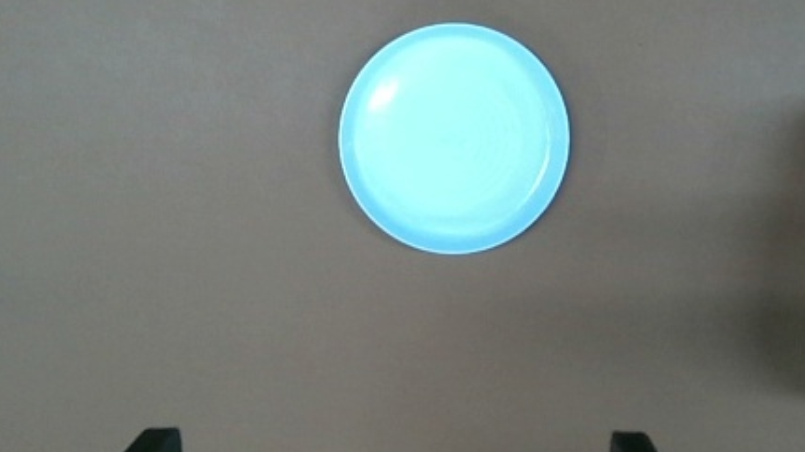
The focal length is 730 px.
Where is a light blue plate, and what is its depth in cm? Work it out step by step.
Position in the image: (454, 120)
Edge pixels: (338, 139), (568, 139)
Size in the image = 568 - 338 = 230 px
Physical size ≈ 18.6 cm
Depth = focal length · physical size / size in the image = 730 · 18.6 / 230 = 59.0 cm
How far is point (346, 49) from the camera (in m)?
0.598
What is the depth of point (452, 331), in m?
0.619
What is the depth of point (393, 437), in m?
0.628
